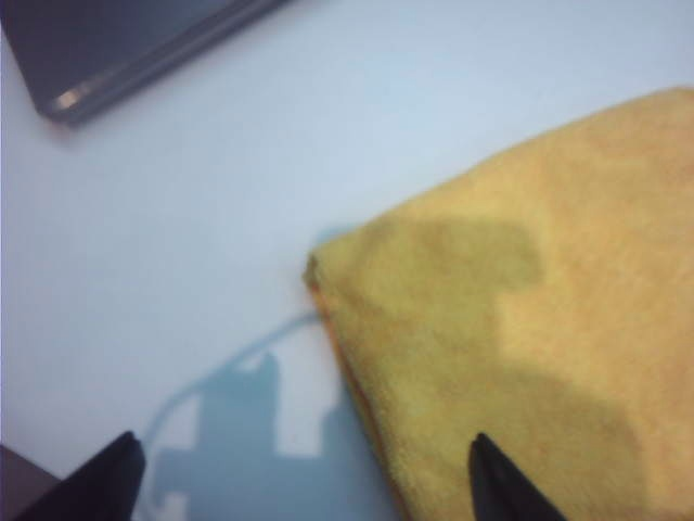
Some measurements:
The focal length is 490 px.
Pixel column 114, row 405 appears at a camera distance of 20.7 cm.
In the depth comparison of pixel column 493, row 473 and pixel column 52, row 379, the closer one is pixel column 493, row 473.
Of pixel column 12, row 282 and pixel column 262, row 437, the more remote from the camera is pixel column 12, row 282.
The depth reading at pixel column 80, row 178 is 22.7 cm.
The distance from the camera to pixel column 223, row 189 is 21.4 cm.
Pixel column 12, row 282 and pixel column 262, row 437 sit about 13.7 cm from each other.
